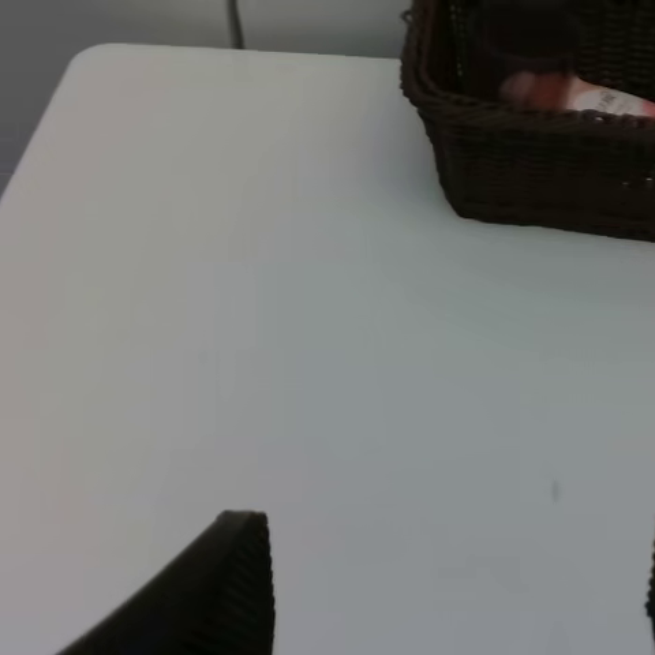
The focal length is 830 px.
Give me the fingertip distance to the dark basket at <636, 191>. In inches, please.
16.2 inches
